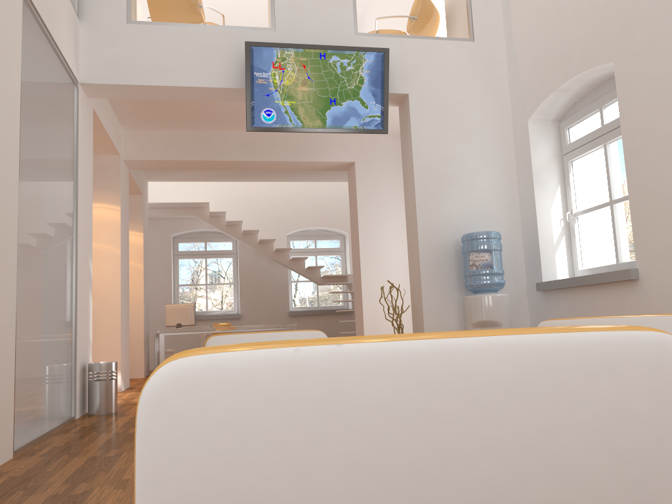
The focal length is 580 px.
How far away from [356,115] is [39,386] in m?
3.60

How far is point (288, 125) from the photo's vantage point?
557 cm

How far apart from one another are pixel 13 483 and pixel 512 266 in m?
4.66

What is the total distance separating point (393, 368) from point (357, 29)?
18.4 feet

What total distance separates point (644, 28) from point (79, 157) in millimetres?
4735

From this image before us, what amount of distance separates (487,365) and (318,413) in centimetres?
27

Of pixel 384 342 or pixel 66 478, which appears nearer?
pixel 384 342

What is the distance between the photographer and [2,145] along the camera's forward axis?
339 centimetres

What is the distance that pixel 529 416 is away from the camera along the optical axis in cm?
91

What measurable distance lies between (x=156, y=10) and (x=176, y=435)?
559 centimetres

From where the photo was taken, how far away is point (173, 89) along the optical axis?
5560mm

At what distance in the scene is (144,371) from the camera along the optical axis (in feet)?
30.5

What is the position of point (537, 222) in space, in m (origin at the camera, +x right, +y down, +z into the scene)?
(1.96, -0.29, 5.68)

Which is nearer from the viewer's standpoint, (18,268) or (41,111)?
(18,268)

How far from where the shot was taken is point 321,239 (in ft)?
40.9

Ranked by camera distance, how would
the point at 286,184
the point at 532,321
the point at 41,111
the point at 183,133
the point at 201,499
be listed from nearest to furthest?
the point at 201,499, the point at 41,111, the point at 532,321, the point at 183,133, the point at 286,184

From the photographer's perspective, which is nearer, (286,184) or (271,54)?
(271,54)

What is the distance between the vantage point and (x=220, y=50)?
18.4 feet

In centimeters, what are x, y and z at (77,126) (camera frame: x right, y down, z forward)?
(-233, -112, 524)

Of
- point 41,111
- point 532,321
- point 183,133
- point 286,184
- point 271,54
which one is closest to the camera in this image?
point 41,111

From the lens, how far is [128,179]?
811cm

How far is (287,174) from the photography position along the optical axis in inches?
407

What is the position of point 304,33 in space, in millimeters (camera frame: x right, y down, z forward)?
(-317, -2175, 5801)
